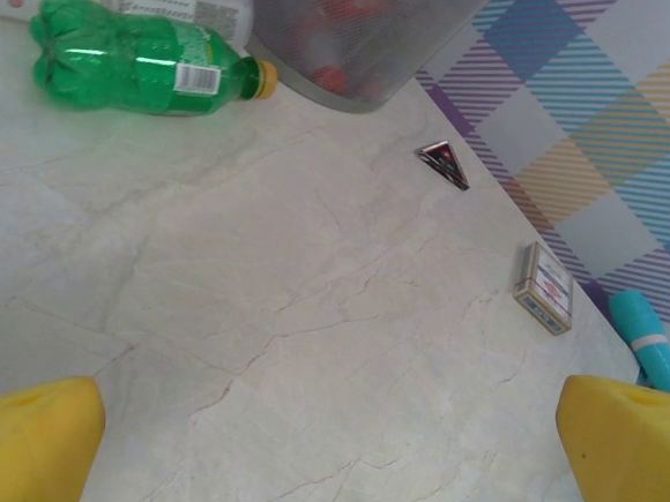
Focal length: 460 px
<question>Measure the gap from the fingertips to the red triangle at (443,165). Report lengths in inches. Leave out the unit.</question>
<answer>17.1</answer>
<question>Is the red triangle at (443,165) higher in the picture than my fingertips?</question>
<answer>Yes</answer>
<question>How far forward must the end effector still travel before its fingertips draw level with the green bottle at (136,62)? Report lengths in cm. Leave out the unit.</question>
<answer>21.5</answer>
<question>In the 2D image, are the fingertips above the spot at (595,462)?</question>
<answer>Yes</answer>
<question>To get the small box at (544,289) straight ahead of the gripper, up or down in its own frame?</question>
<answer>down</answer>
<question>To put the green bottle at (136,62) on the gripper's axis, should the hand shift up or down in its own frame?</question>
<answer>up</answer>
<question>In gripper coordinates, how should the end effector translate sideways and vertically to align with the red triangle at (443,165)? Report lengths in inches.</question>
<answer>5.0 right and 3.1 down</answer>
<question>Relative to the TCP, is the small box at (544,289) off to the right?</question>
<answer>Yes</answer>
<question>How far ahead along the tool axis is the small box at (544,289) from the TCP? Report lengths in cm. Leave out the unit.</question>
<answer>30.8</answer>
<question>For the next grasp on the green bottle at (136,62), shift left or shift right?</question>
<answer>left</answer>
